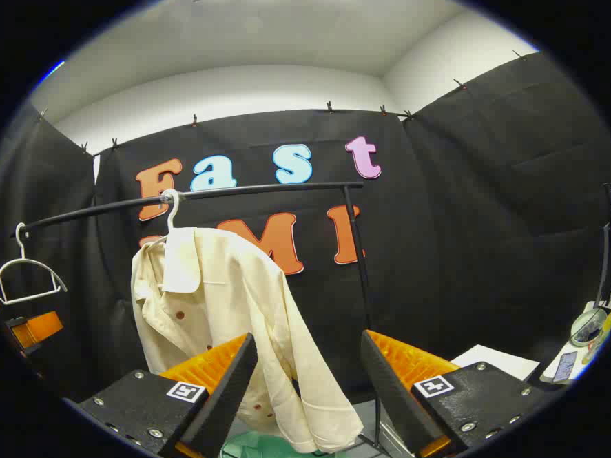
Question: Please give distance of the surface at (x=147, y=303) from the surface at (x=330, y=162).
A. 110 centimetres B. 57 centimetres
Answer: A

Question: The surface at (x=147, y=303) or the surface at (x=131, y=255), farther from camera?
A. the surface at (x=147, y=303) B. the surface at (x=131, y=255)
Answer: B

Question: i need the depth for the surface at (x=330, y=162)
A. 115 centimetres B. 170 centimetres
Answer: A

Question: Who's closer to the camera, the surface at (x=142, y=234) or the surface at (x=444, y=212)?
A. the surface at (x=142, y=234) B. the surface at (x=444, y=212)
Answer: A

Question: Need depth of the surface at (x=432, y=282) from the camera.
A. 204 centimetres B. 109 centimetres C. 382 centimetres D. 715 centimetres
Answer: B

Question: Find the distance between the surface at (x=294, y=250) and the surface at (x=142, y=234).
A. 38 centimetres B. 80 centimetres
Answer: B

